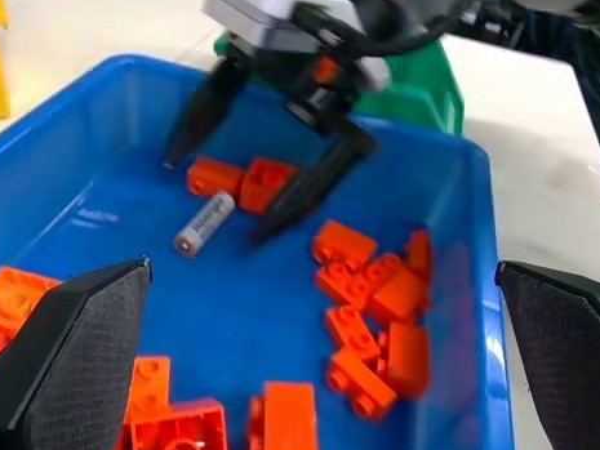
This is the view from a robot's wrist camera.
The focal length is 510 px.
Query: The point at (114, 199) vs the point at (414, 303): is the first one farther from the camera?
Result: yes
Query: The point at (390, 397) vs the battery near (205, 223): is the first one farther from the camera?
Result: no
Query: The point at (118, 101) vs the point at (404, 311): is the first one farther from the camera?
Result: yes
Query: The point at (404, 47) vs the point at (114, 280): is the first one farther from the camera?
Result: yes
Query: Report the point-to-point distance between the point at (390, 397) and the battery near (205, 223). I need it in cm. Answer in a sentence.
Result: The straight-line distance between the point at (390, 397) and the battery near (205, 223) is 13cm.
